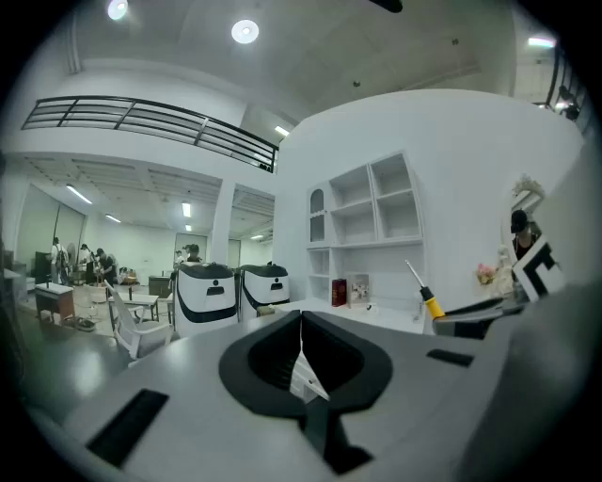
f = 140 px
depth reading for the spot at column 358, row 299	1.08 m.
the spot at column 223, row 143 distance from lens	2.29 m.
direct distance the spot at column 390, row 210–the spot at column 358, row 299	0.80 m.
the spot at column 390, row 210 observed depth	1.07 m.
